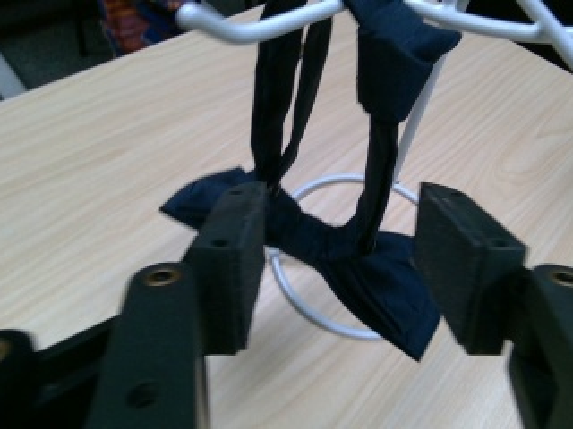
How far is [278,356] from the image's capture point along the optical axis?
24.0cm

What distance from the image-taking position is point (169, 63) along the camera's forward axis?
0.399m

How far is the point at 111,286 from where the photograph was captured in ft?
0.858

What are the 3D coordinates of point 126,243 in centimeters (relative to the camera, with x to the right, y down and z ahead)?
(-11.1, 2.1, 28.0)

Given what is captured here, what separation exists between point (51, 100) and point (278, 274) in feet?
0.870

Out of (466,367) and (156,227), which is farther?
(156,227)

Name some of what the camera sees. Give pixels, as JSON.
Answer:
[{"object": "navy bow tie", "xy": [375, 272]}, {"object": "white wire rack", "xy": [231, 31]}]

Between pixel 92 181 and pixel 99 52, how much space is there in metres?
1.320

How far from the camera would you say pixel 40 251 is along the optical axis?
0.275m

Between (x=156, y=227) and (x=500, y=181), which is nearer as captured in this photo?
(x=156, y=227)

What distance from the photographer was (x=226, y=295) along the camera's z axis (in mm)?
79

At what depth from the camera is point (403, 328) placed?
0.157 m

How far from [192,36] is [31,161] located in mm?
212

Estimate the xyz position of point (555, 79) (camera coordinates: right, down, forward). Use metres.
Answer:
(0.311, -0.156, 0.423)

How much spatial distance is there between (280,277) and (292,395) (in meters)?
0.074

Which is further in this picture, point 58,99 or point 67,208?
point 58,99

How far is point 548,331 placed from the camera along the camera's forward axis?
0.061 meters

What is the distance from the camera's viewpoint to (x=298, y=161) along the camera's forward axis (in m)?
0.331
